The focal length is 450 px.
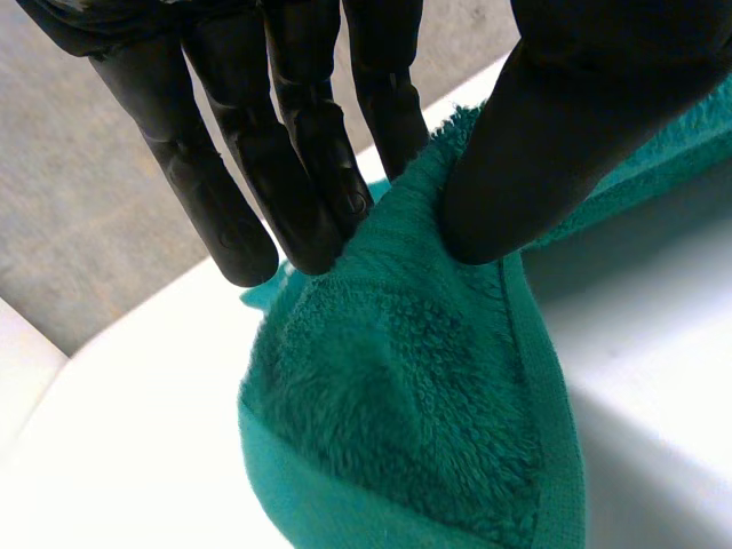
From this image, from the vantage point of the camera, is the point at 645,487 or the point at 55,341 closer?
the point at 645,487

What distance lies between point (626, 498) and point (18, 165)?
69.5cm

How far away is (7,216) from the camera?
0.566 metres

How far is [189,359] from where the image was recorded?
36.1 cm

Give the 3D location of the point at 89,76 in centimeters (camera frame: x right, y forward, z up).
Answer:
(-34.4, 55.1, 25.1)

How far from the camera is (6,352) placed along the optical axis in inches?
20.51

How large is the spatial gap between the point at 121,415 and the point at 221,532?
209mm

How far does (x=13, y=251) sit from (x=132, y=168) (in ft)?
0.608

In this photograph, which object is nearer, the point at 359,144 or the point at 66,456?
the point at 66,456

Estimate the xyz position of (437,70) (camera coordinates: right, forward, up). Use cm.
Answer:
(10.7, 68.1, 31.7)

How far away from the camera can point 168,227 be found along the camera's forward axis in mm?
630

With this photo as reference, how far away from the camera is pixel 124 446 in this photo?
0.299 meters

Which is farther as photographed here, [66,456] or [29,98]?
[29,98]

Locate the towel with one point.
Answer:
(400, 435)

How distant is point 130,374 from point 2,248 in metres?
0.327

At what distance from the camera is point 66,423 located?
0.404 m

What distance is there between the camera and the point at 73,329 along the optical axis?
0.629 m

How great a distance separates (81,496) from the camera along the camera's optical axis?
0.276m
